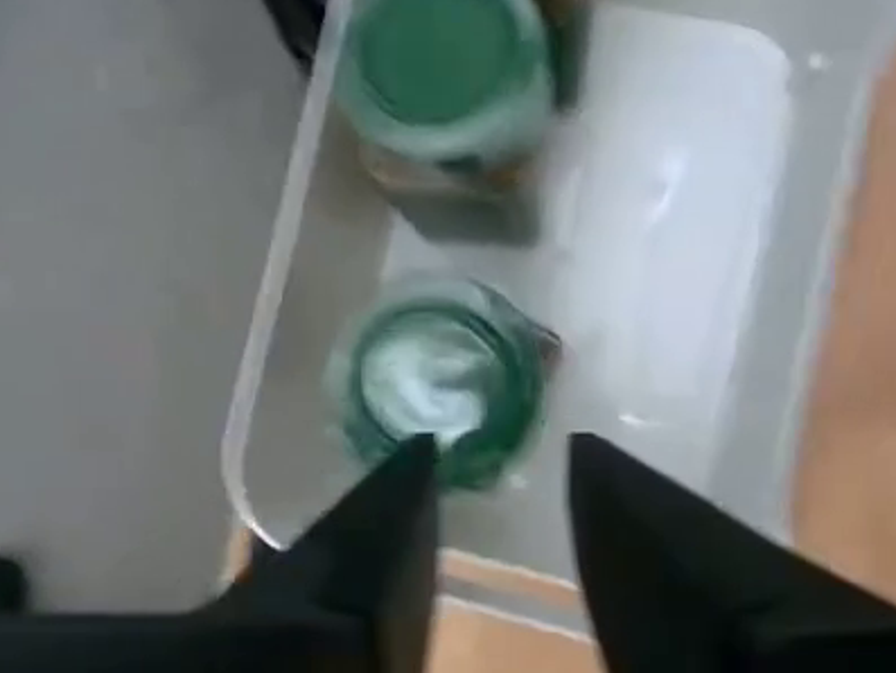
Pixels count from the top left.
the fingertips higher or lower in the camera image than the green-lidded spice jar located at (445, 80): lower
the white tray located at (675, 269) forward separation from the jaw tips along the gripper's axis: 0.139 m
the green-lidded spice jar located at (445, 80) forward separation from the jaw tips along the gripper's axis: 0.057 m
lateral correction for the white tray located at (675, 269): 0.068 m to the right
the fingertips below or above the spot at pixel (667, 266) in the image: below
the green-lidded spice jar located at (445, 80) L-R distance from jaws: 0.009 m to the left
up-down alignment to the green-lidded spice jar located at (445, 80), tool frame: 0.055 m up
